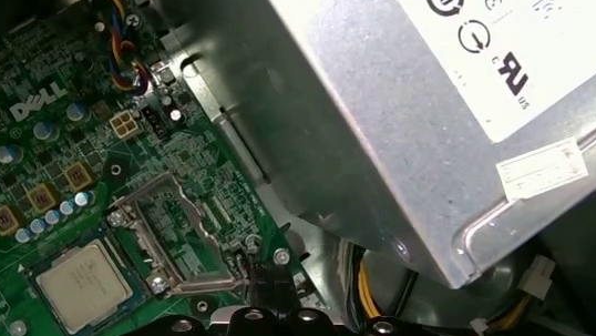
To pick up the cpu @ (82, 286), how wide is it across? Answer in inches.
~1.3 in
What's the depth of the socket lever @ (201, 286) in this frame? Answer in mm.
~205 mm
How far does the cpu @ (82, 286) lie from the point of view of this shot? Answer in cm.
~19.4 cm
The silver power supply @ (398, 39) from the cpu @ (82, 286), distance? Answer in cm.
~17.7 cm
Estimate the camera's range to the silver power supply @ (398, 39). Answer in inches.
~2.8 in
